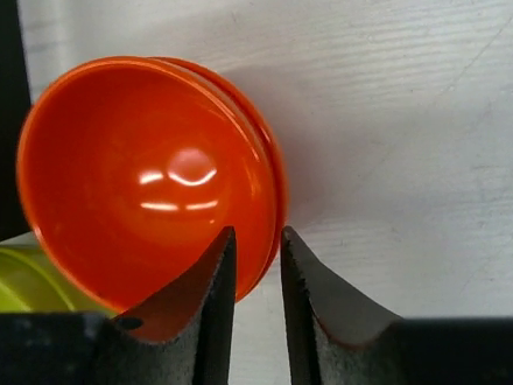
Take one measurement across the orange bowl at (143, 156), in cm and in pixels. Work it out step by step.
True size ≈ 11.1 cm
Edges: (20, 194), (281, 166)
Size in the image = √((281 - 20)² + (194 - 166)²) = 262 px
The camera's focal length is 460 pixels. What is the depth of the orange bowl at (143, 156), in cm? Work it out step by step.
Distance from the camera = focal length · true size / size in the image = 460 · 11.1 / 262 = 19.5 cm
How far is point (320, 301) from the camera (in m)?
0.09
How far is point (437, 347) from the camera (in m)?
0.04
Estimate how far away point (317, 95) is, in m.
0.22
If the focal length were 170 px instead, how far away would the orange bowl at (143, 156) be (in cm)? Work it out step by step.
Distance from the camera = focal length · true size / size in the image = 170 · 11.1 / 262 = 7.2 cm
